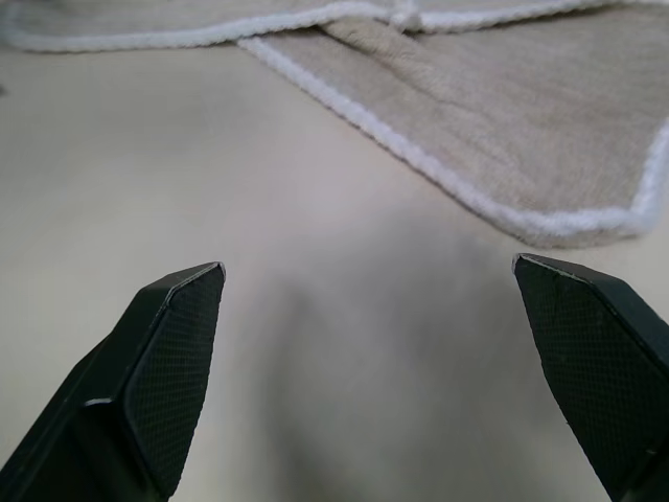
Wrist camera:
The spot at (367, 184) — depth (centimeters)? approx. 17.4 cm
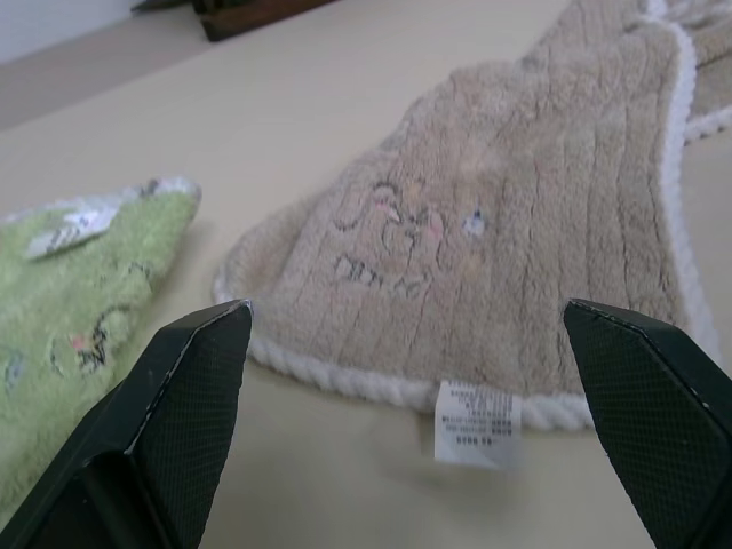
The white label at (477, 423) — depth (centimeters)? approx. 13.3 cm
